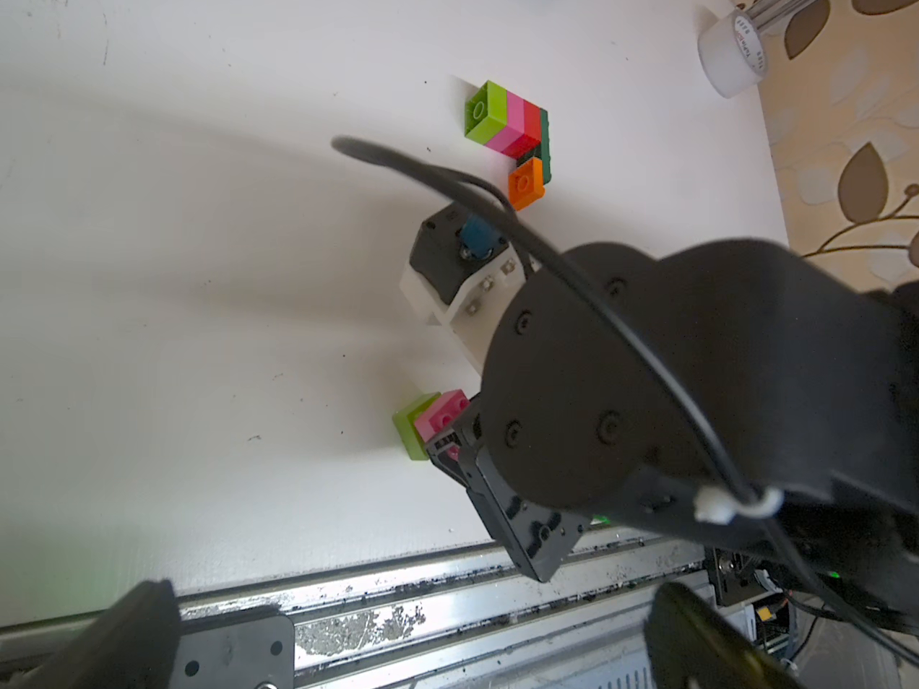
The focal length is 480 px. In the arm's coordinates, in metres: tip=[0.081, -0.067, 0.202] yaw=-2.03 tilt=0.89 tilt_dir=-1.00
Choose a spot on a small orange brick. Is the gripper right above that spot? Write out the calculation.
Small orange brick: at (527, 179)
Where the gripper would land: (211, 523)
Offset right in the picture ≈ 0.218 m
Offset up in the picture ≈ 0.244 m
Picture right, in the arm's axes = (cos(yaw), sin(yaw)) = (cos(-2.03), sin(-2.03)) = (-0.443, -0.896)
Picture up, in the arm's axes = (-sin(yaw), cos(yaw)) = (0.896, -0.443)
Move = offset right * picture right + offset up * picture up = 0.218 * (-0.443, -0.896) + 0.244 * (0.896, -0.443) = (0.122, -0.303) m
Goal = tip + move = (0.081, -0.067) + (0.122, -0.303) = (0.203, -0.370) m
Distance to move = sqrt(0.122^2 + (-0.303)^2) = 0.327 m
Lined up (within 0.02 m)? 0.327 >= 0.02, so no
